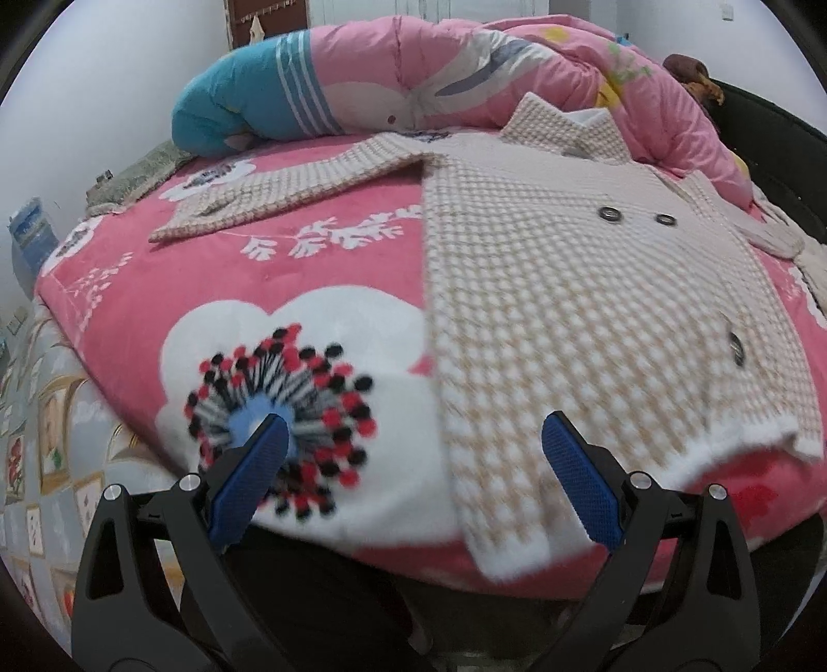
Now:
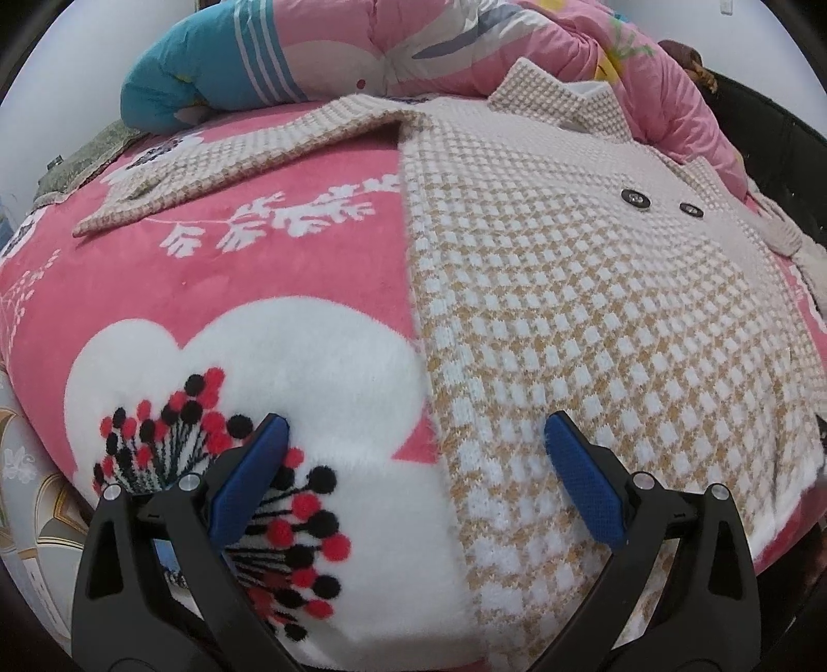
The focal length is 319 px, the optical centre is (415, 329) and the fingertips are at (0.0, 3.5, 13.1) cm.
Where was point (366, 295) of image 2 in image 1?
[397, 286]
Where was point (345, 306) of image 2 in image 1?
[383, 291]
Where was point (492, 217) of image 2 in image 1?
[484, 235]
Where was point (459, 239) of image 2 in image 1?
[459, 250]
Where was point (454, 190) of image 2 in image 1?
[458, 216]
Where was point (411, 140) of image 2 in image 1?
[431, 177]
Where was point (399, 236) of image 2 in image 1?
[420, 249]
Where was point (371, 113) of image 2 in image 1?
[400, 155]
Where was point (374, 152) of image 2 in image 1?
[403, 186]
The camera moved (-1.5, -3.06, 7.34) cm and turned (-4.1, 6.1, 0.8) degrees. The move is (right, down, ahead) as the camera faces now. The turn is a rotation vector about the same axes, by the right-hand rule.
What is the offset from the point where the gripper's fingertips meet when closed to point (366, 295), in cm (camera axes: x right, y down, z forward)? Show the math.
Match in image 1: (397, 286)
Lens distortion: small
With the camera's turn undone = (397, 286) rotated by (4.1, -6.1, -0.8) degrees = (361, 262)
Shift in y = 262 − 295 = -33 px
Pixels from centre = 262 − 329 = -67 px
Depth = (focal length × move down − pixels from centre × move ahead) / shift = (319 × (-3.06) − (-67) × 7.34) / (-33) = (-976.14 − (-491.78)) / (-33) = -484.36 / (-33) = 14.7 cm
Right of the camera = (x − centre x) × depth / focal length = (366 − 415) × 14.7 / 319 = -2.3 cm
Down from the camera = (y − centre y) × depth / focal length = (295 − 329) × 14.7 / 319 = -1.6 cm
From the fingertips = (right, down, depth) − fingertips = (-2.3, -1.6, 14.7) − (0.0, 3.5, 13.1) = (-2.3, -5.1, 1.6) cm
Between the fingers? no
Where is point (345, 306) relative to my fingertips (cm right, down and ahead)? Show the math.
Match in image 1: (383, 291)
Lens distortion: small
With the camera's turn undone = (383, 291) rotated by (4.1, -6.1, -0.8) degrees = (347, 267)
Shift in y = 267 − 306 = -39 px
Pixels from centre = 267 − 329 = -62 px
Depth = (focal length × move down − pixels from centre × move ahead) / shift = (319 × (-3.06) − (-62) × 7.34) / (-39) = (-976.14 − (-455.08)) / (-39) = -521.06 / (-39) = 13.4 cm
Right of the camera = (x − centre x) × depth / focal length = (345 − 415) × 13.4 / 319 = -2.9 cm
Down from the camera = (y − centre y) × depth / focal length = (306 − 329) × 13.4 / 319 = -1.0 cm
From the fingertips = (right, down, depth) − fingertips = (-2.9, -1.0, 13.4) − (0.0, 3.5, 13.1) = (-2.9, -4.5, 0.3) cm
Between the fingers? no
